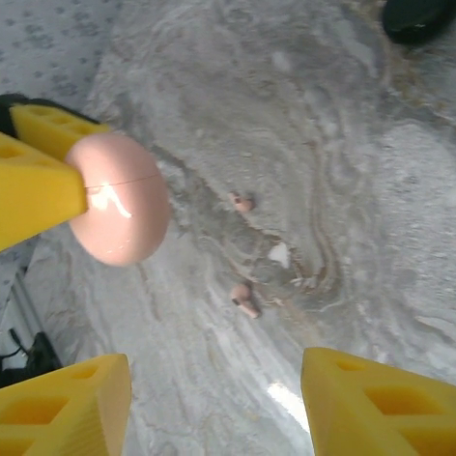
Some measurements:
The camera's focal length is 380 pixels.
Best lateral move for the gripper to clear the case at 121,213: right.
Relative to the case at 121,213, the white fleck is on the right in the image.
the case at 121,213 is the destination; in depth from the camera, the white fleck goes closer
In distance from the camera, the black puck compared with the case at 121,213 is farther.
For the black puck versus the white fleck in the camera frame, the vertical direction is up.
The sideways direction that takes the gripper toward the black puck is right.
